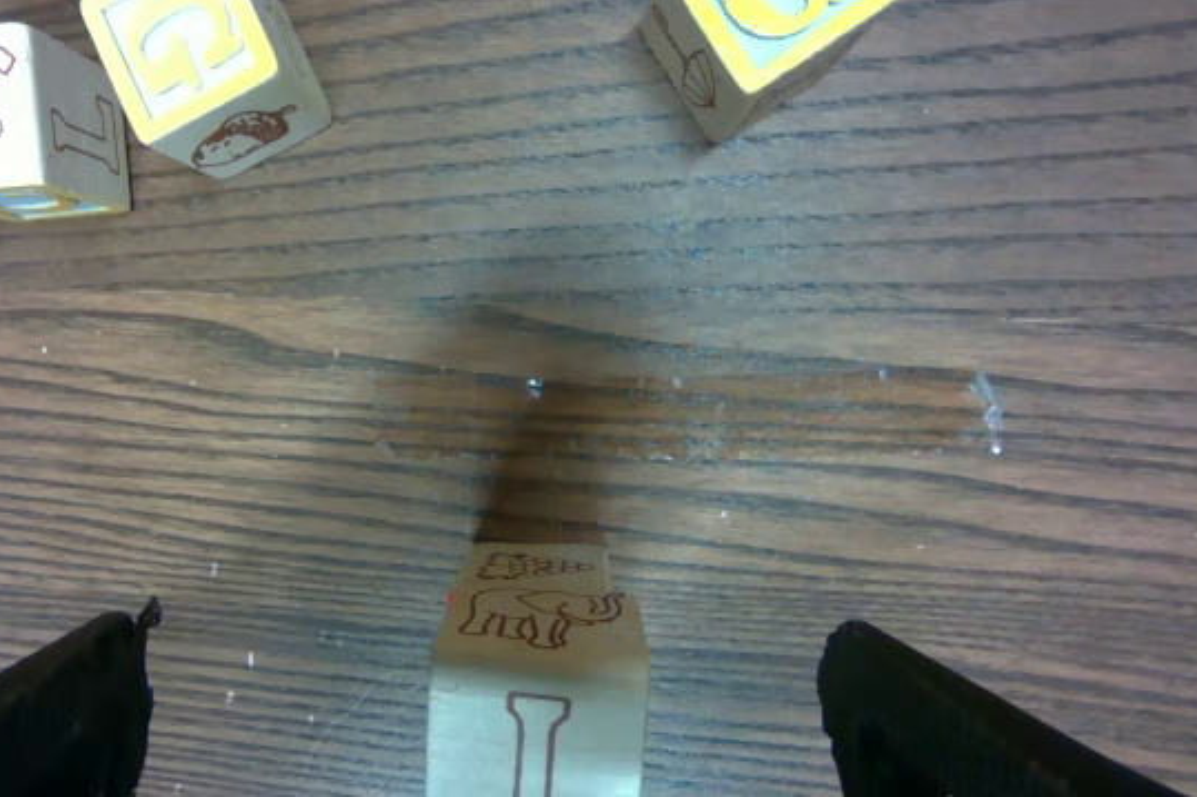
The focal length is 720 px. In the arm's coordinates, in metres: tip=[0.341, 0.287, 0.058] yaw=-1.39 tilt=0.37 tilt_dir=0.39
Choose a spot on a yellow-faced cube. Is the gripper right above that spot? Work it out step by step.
Yellow-faced cube: at (747, 49)
Where the gripper would land: (502, 647)
Offset right in the image ≈ 0.038 m
Offset up in the image ≈ 0.091 m
Image right, in the arm's axes = (cos(yaw), sin(yaw)) = (cos(-1.39), sin(-1.39)) = (0.180, -0.984)
Image up, in the arm's axes = (-sin(yaw), cos(yaw)) = (0.984, 0.180)
Move = offset right × image right + offset up × image up = 0.038 × (0.180, -0.984) + 0.091 × (0.984, 0.180) = (0.096, -0.021) m
New position = tip + move = (0.341, 0.287) + (0.096, -0.021) = (0.437, 0.266) m
Distance to move = √(0.096² + (-0.021)²) = 0.098 m
Lined up (within 0.02 m)? 0.098 ≥ 0.02, so no
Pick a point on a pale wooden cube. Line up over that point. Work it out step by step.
Pale wooden cube: at (540, 676)
Where the gripper would land: (502, 647)
Offset right in the image ≈ 0.006 m
Offset up in the image ≈ -0.002 m
Image right, in the arm's axes = (cos(yaw), sin(yaw)) = (cos(-1.39), sin(-1.39)) = (0.180, -0.984)
Image up, in the arm's axes = (-sin(yaw), cos(yaw)) = (0.984, 0.180)
Move = offset right × image right + offset up × image up = 0.006 × (0.180, -0.984) + (-0.002) × (0.984, 0.180) = (-0.001, -0.006) m
New position = tip + move = (0.341, 0.287) + (-0.001, -0.006) = (0.340, 0.281) m
Distance to move = √((-0.001)² + (-0.006)²) = 0.006 m
Lined up already (within 0.02 m)? 0.006 < 0.02, so yes
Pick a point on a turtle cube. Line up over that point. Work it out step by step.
Turtle cube: at (7, 118)
Where the gripper would land: (502, 647)
Offset right in the image ≈ -0.097 m
Offset up in the image ≈ 0.084 m
Image right, in the arm's axes = (cos(yaw), sin(yaw)) = (cos(-1.39), sin(-1.39)) = (0.180, -0.984)
Image up, in the arm's axes = (-sin(yaw), cos(yaw)) = (0.984, 0.180)
Move = offset right × image right + offset up × image up = -0.097 × (0.180, -0.984) + 0.084 × (0.984, 0.180) = (0.065, 0.111) m
New position = tip + move = (0.341, 0.287) + (0.065, 0.111) = (0.406, 0.398) m
Distance to move = √(0.065² + 0.111²) = 0.129 m
Lined up already (within 0.02 m)? 0.129 ≥ 0.02, so no
